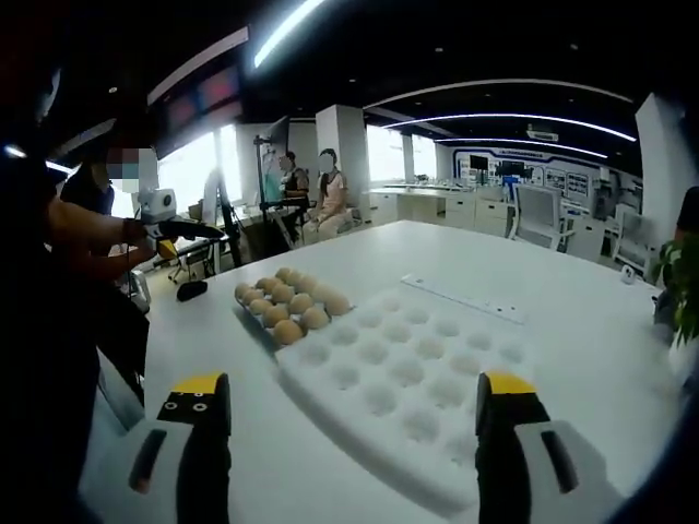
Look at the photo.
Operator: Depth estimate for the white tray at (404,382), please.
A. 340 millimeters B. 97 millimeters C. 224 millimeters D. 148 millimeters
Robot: C. 224 millimeters
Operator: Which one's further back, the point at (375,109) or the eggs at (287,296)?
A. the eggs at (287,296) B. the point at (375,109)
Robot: B. the point at (375,109)
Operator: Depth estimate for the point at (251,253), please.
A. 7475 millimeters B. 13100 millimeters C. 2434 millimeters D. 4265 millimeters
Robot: C. 2434 millimeters
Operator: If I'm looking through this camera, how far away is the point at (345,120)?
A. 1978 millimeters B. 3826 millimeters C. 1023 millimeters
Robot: B. 3826 millimeters
